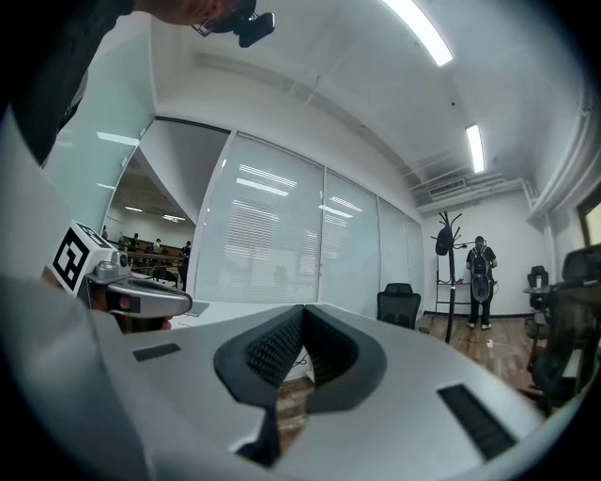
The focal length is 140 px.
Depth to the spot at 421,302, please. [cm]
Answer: About 254.1 cm.
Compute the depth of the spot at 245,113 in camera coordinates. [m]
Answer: Roughly 1.249 m.
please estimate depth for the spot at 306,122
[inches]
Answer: 65.1 in.
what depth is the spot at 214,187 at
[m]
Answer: I'd estimate 1.016 m.
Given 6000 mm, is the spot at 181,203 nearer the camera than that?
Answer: Yes.
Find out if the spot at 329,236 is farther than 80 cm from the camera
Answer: Yes.
